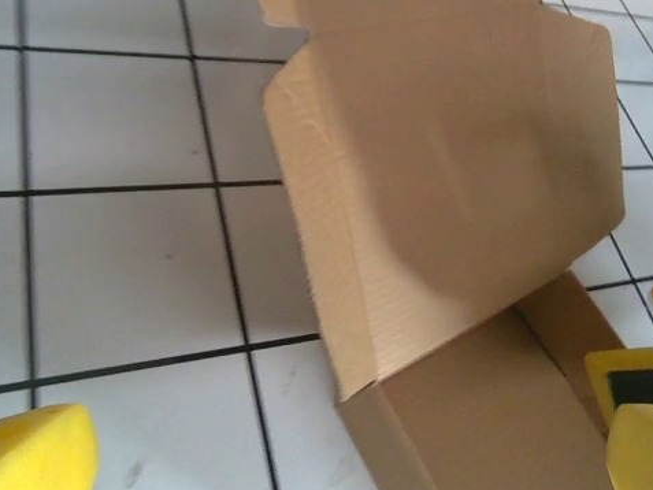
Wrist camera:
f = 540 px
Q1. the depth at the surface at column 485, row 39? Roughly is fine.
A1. ~25 cm.

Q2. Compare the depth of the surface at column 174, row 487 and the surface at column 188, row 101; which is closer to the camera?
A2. The surface at column 174, row 487.

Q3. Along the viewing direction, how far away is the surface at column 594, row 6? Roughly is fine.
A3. ~58 cm.

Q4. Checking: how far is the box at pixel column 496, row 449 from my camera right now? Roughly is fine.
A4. ~31 cm.

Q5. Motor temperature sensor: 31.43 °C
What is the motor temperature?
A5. 31.43 °C

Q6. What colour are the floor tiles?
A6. White.

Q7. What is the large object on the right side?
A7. An open cardboard box.

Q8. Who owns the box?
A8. The photo doesn't show who owns it, so I can't tell.

